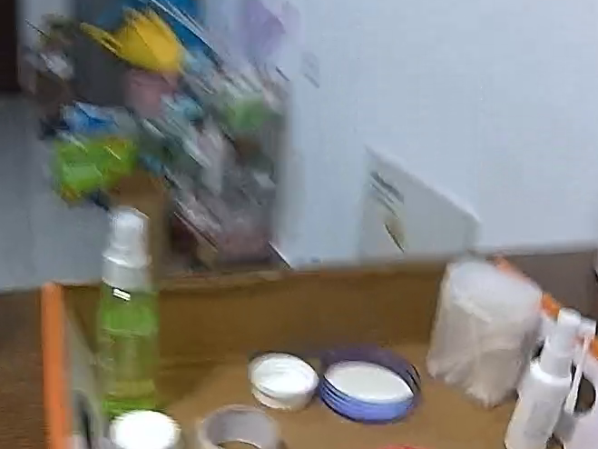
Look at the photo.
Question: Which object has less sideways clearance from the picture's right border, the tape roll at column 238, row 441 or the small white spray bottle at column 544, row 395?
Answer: the small white spray bottle

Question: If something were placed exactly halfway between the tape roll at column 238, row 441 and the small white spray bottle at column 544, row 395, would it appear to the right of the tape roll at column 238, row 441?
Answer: yes

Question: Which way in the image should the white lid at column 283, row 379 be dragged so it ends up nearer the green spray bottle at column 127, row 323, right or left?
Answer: left

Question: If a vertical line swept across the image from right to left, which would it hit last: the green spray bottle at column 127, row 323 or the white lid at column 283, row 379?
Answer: the green spray bottle

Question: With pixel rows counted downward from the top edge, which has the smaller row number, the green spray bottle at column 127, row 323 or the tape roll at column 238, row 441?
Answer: the green spray bottle

